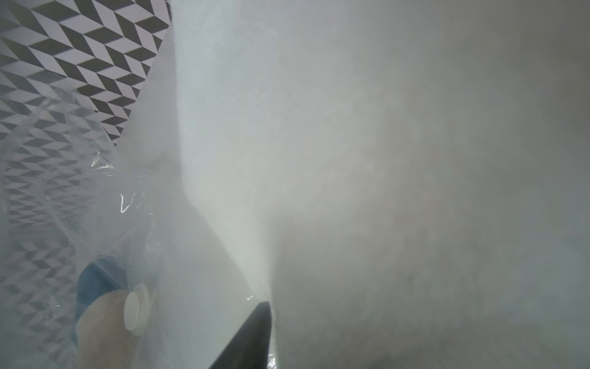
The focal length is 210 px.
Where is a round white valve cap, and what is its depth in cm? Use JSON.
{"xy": [136, 311], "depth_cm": 23.4}
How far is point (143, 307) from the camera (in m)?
0.23
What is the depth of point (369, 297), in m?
0.10
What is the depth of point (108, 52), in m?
0.29
